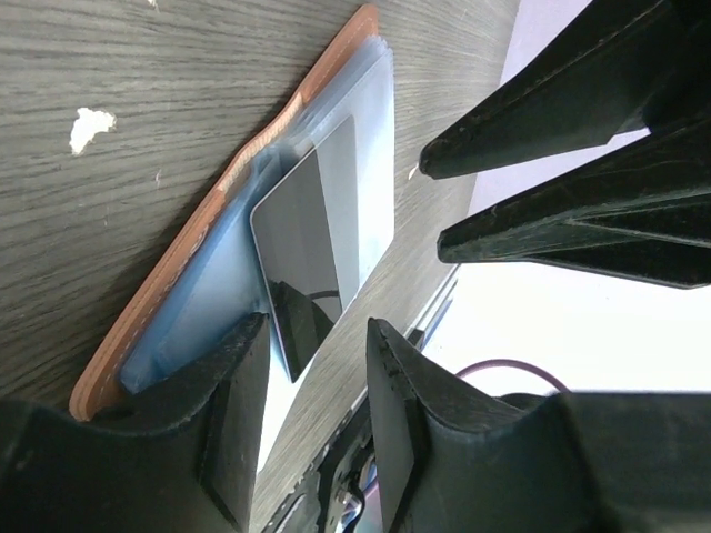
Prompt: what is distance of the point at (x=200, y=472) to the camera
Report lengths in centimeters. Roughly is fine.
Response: 7 centimeters

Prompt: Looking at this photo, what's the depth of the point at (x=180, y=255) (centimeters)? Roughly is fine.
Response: 11 centimeters

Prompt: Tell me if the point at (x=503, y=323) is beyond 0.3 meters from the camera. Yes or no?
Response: yes

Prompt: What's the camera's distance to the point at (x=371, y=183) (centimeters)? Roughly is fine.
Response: 19 centimeters

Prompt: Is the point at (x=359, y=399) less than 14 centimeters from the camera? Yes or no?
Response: no

